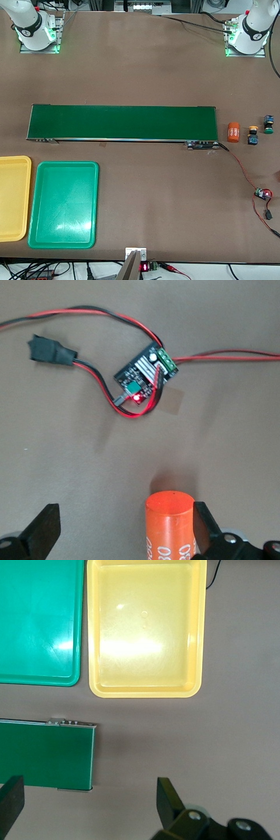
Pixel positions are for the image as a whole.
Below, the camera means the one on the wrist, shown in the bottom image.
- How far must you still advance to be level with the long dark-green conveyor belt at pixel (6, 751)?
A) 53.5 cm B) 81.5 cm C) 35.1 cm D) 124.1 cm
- C
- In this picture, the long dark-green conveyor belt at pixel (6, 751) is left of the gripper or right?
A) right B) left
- B
